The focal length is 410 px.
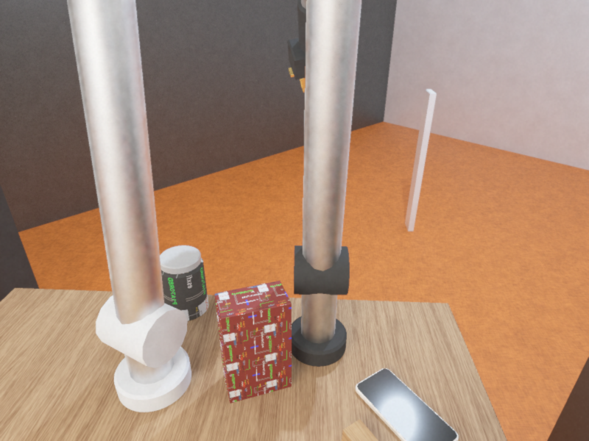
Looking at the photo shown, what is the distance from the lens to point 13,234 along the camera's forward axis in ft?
4.502

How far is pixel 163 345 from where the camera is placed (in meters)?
0.566

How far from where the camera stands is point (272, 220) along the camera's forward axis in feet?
8.329

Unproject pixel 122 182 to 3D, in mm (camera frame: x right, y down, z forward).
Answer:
(-197, -43, 466)

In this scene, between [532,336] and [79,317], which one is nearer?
[79,317]

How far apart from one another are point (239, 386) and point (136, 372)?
0.494 ft

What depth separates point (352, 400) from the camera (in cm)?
61.6

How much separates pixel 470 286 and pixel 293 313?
146.7 cm

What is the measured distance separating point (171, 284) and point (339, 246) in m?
0.318

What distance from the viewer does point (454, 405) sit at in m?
0.609

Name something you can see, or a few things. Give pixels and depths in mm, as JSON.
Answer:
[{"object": "box", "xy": [255, 339], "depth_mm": 566}, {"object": "phone", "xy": [403, 409], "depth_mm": 594}, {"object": "jar", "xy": [184, 281], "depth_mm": 715}]

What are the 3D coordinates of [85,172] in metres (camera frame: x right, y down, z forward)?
(-1.309, -0.303, 2.546)

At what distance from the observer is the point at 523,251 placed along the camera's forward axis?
2247 millimetres

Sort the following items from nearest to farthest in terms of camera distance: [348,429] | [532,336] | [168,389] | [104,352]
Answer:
[348,429] → [168,389] → [104,352] → [532,336]

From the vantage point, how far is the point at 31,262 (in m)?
2.126

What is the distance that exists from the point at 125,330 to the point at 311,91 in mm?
393

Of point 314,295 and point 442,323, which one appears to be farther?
point 442,323

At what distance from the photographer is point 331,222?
0.553m
